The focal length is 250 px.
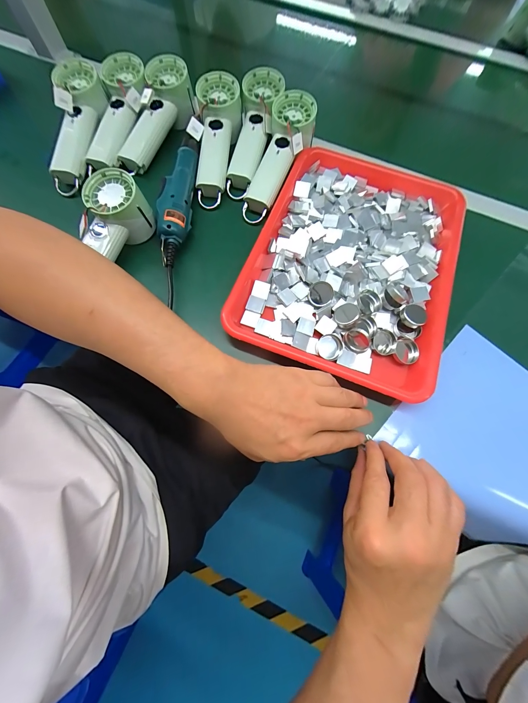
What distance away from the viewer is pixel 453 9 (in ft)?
2.075

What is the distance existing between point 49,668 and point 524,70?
1137 mm

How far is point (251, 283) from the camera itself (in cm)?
31.4

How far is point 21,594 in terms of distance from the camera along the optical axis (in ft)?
0.641

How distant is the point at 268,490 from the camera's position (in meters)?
0.984

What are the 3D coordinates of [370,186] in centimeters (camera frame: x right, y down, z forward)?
(16.1, -25.1, 37.9)

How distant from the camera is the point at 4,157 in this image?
1.253 ft

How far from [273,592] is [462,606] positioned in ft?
2.450

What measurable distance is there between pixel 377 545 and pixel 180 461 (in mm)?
305

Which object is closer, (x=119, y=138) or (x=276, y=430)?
(x=276, y=430)

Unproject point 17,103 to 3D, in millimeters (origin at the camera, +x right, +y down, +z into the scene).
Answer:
(-421, -424, 427)

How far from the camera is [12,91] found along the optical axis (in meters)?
0.442

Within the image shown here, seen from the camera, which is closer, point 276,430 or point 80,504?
point 276,430

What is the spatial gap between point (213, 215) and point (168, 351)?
0.254 m

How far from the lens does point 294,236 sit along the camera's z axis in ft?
1.108

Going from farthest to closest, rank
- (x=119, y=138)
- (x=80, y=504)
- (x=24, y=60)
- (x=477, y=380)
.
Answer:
(x=24, y=60) > (x=119, y=138) > (x=477, y=380) > (x=80, y=504)

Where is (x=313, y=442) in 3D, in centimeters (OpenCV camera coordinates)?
(4.5, 8.2, 22.5)

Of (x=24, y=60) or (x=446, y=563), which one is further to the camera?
(x=24, y=60)

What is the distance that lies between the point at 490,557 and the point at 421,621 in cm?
27.3

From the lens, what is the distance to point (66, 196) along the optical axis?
36.4cm

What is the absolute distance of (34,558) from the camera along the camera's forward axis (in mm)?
216

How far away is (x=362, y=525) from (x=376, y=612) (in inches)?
2.69

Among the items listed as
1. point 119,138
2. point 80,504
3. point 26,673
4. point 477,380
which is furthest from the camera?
point 119,138
